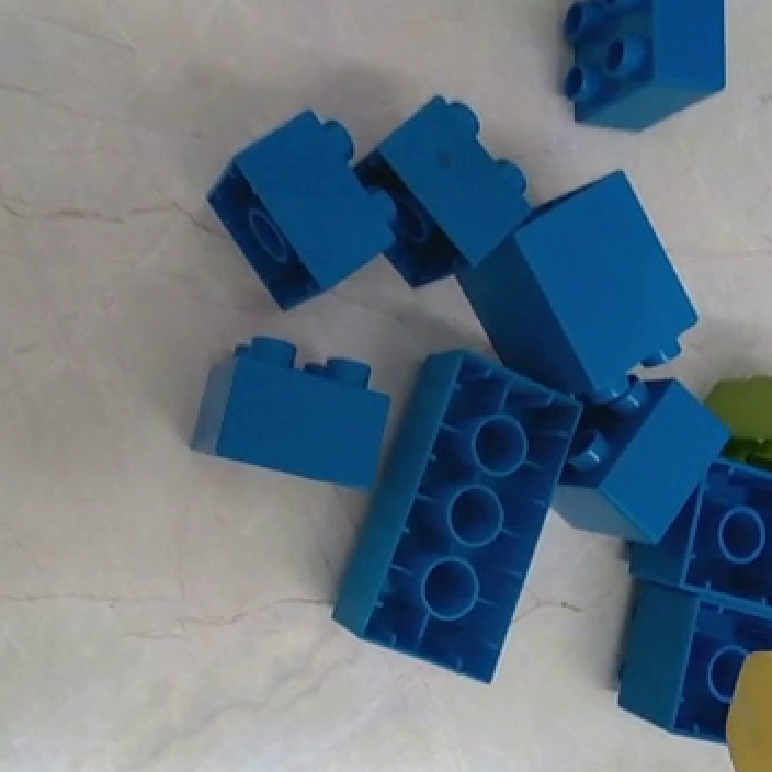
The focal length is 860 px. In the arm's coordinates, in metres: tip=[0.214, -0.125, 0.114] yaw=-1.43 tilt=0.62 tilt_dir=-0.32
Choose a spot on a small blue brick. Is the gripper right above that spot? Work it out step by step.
Small blue brick: at (687, 641)
Where the gripper would land: (160, 582)
Offset right in the image ≈ 0.115 m
Offset up in the image ≈ -0.016 m
Image right, in the arm's axes = (cos(yaw), sin(yaw)) = (cos(-1.43), sin(-1.43)) = (0.140, -0.990)
Image up, in the arm's axes = (-sin(yaw), cos(yaw)) = (0.990, 0.140)
Move = offset right × image right + offset up × image up = 0.115 × (0.140, -0.990) + (-0.016) × (0.990, 0.140) = (0.000, -0.116) m
Target = tip + move = (0.214, -0.125) + (0.000, -0.116) = (0.214, -0.241) m
Length of the move = √(0.000² + (-0.116)²) = 0.116 m
Lined up (within 0.02 m)? 0.116 ≥ 0.02, so no
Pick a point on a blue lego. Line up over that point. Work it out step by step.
Blue lego: at (648, 33)
Where the gripper would land: (160, 582)
Offset right in the image ≈ 0.104 m
Offset up in the image ≈ 0.120 m
Image right, in the arm's axes = (cos(yaw), sin(yaw)) = (cos(-1.43), sin(-1.43)) = (0.140, -0.990)
Image up, in the arm's axes = (-sin(yaw), cos(yaw)) = (0.990, 0.140)
Move = offset right × image right + offset up × image up = 0.104 × (0.140, -0.990) + 0.120 × (0.990, 0.140) = (0.133, -0.086) m
Target = tip + move = (0.214, -0.125) + (0.133, -0.086) = (0.347, -0.211) m
Length of the move = √(0.133² + (-0.086)²) = 0.158 m
Lined up to begin with (within 0.02 m)? 0.158 ≥ 0.02, so no
